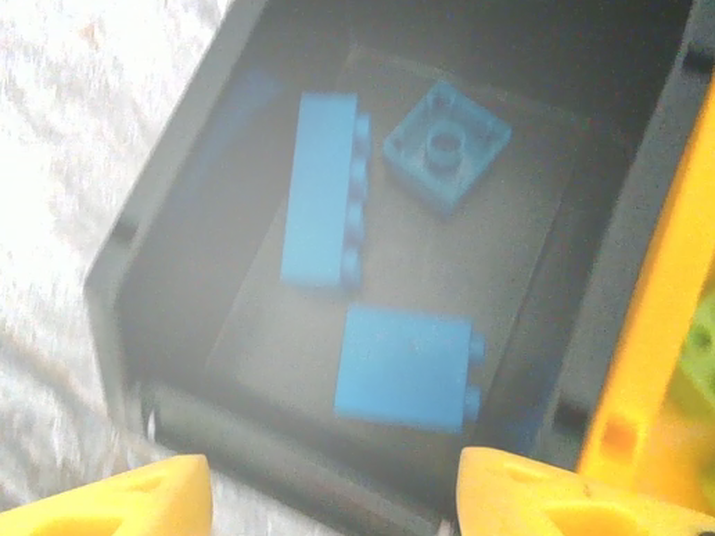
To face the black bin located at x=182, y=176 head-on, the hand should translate 3.9 centimeters left and 3.5 centimeters up.
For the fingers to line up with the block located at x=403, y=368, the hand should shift 2.2 centimeters right.
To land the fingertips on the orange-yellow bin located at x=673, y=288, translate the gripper 7.3 centimeters right, 2.0 centimeters up and 3.3 centimeters forward.
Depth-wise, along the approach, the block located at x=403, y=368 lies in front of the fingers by 6.6 centimeters.
